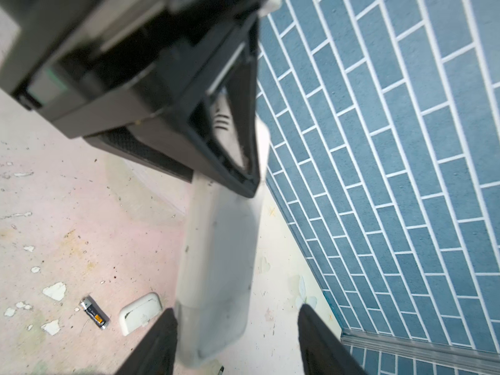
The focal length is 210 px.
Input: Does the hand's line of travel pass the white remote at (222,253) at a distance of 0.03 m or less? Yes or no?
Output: yes
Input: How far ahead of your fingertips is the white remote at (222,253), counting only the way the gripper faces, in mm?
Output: 24 mm
